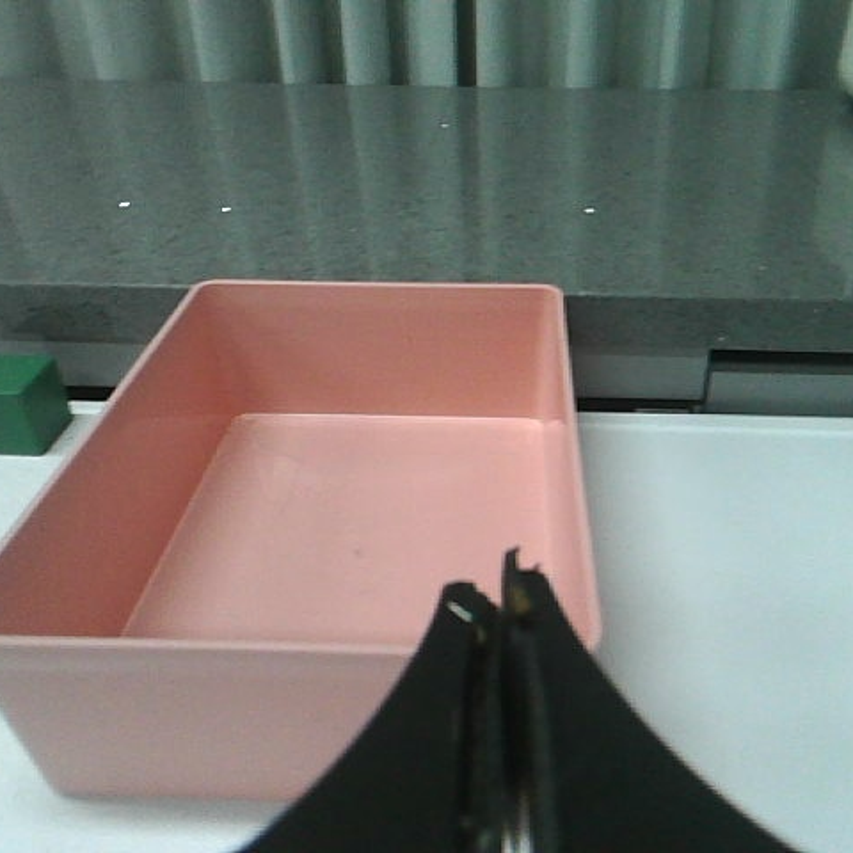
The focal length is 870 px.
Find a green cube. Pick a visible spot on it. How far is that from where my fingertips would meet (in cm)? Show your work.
Where the fingertips would meet: pixel (503, 646), depth ≈ 11.7 cm
Green cube: pixel (11, 400), depth ≈ 56.1 cm
Forward = object depth − fingertip depth = 56.1 − 11.7 = 44.4 cm
Right of the fingertips ≈ -30.2 cm
Down from the fingertips ≈ -3.5 cm
Straight-line distance = √(forward² + right² + down²) = √(44.4² + (-30.2)² + (-3.5)²) = 53.8 cm
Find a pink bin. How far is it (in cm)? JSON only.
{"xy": [199, 612], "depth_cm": 45.8}
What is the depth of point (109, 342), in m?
0.614
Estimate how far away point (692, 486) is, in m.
0.553
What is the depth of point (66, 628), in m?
0.397
